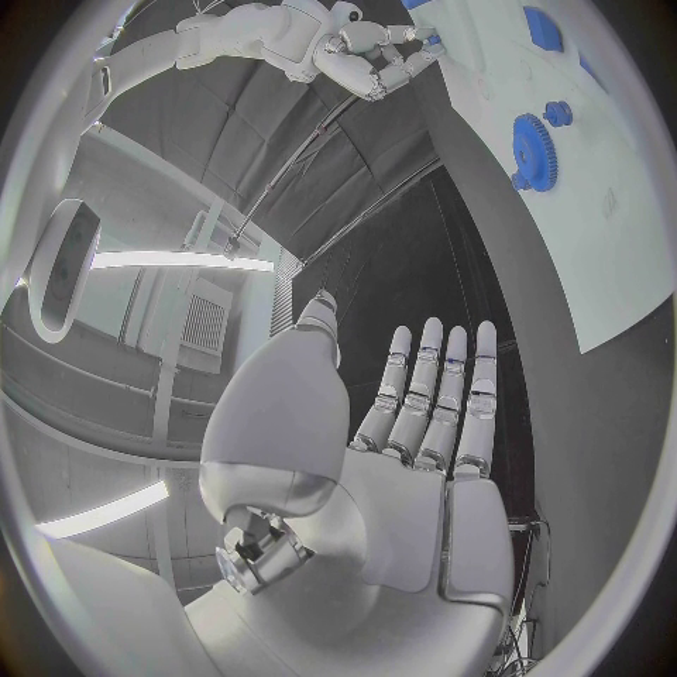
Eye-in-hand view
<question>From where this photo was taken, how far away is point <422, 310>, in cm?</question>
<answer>around 74.4 centimeters</answer>
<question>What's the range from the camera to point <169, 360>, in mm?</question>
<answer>around 1540 millimeters</answer>
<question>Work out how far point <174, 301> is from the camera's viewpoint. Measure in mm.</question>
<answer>around 1681 millimeters</answer>
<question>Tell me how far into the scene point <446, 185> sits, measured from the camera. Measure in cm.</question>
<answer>around 70.5 centimeters</answer>
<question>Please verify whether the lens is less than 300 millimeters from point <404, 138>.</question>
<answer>no</answer>
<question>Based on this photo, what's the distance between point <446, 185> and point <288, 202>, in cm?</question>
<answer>around 91.1 centimeters</answer>
